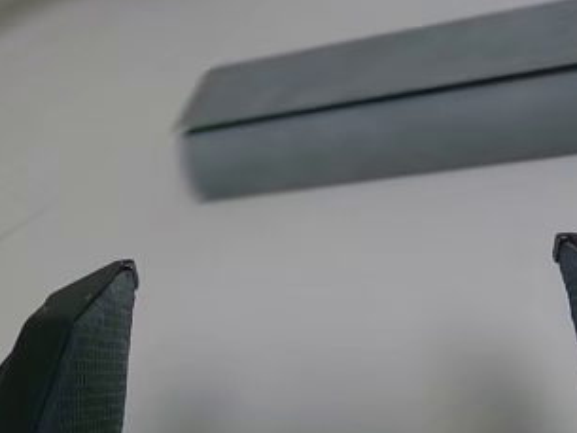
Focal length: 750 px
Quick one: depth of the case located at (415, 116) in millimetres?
238

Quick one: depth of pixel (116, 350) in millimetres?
116

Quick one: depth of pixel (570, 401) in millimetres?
174

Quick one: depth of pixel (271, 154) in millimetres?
257

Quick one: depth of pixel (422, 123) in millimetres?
239

